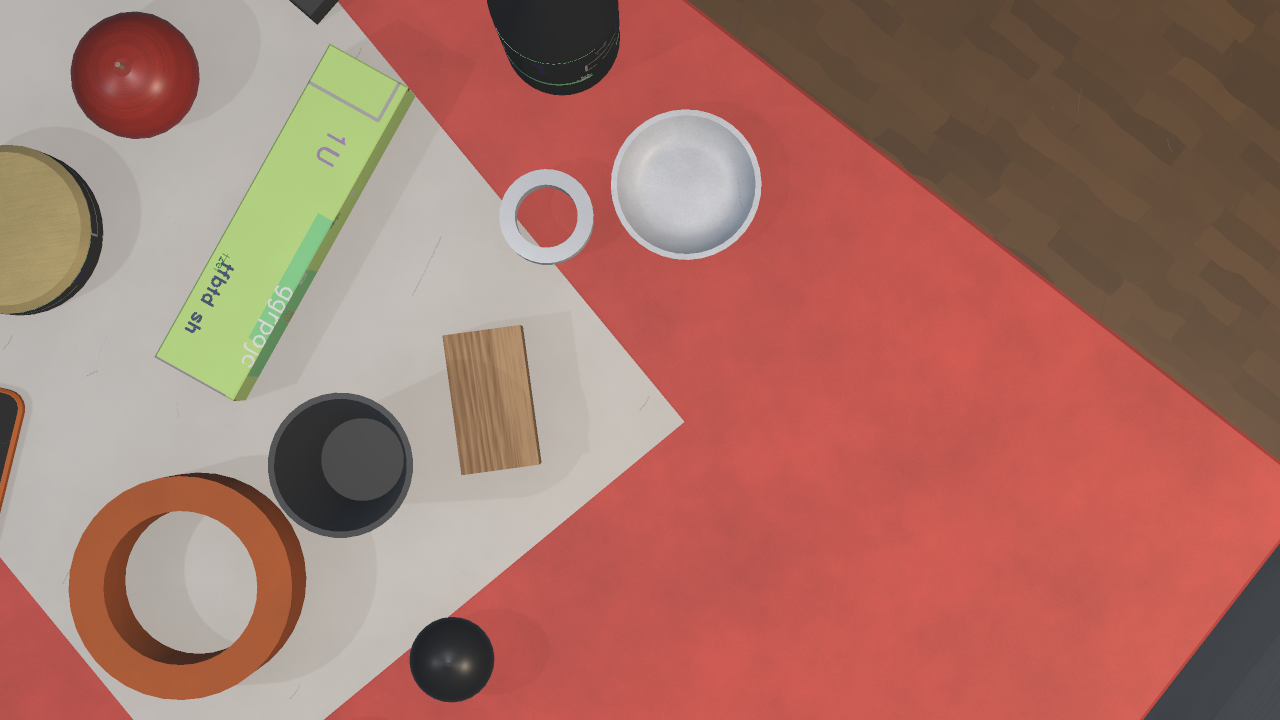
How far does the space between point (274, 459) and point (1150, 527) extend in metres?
0.448

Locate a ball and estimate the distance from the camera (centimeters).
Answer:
[452,659], 113.5 centimeters

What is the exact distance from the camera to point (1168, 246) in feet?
6.489

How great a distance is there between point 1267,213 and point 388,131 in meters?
1.059

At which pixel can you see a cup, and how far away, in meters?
(340, 465), 1.174 meters

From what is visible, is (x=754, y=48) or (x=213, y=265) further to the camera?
(x=754, y=48)

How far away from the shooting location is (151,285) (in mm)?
1180

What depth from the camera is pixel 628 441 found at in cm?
117.9

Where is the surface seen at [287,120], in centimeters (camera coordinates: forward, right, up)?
(114.3, -17.6, 12.0)

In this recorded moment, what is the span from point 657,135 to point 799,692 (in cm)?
29.6

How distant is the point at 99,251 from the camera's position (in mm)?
1172

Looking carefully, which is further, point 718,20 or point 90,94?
point 718,20

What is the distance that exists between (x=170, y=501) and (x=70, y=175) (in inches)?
6.78

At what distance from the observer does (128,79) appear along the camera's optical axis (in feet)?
3.683

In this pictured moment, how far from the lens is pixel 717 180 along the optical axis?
1.178 meters

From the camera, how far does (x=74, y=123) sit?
46.48 inches

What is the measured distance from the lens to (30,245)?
1145mm

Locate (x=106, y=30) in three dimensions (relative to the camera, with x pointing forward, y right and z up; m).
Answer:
(1.129, -0.263, 0.163)
